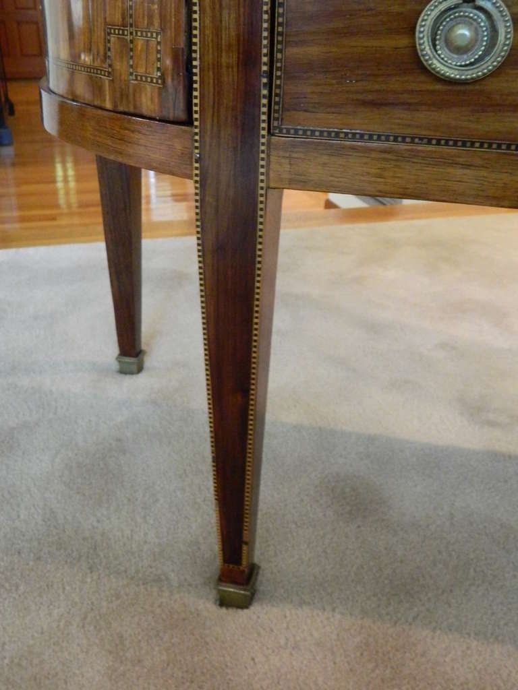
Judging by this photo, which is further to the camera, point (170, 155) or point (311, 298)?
point (311, 298)

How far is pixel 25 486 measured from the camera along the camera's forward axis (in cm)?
83

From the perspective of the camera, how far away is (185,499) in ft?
2.68

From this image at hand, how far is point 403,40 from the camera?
394mm

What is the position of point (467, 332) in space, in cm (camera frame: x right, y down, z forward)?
(40, -2, 125)

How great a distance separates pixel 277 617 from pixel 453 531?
0.82ft

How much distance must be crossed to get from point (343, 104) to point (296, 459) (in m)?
0.57

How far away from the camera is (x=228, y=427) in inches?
22.8

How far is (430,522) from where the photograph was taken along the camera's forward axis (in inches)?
31.3

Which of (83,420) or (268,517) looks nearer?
(268,517)

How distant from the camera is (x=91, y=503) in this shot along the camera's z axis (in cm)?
81

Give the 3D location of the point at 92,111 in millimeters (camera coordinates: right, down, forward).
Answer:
(-133, -186, 516)

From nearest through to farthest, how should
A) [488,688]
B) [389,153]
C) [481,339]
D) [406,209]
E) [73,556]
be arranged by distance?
[389,153]
[488,688]
[73,556]
[481,339]
[406,209]

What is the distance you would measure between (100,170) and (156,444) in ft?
1.30

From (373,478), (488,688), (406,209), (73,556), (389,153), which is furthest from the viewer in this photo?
(406,209)

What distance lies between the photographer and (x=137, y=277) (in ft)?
3.28

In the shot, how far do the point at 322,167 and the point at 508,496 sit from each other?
576mm

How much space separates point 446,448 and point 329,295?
1.76ft

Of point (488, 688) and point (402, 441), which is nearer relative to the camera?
point (488, 688)

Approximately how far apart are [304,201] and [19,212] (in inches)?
40.7

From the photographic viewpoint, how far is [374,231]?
178 cm

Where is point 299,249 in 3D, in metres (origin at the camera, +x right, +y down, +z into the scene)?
(0.10, -0.24, 1.64)

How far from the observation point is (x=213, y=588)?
0.70 metres
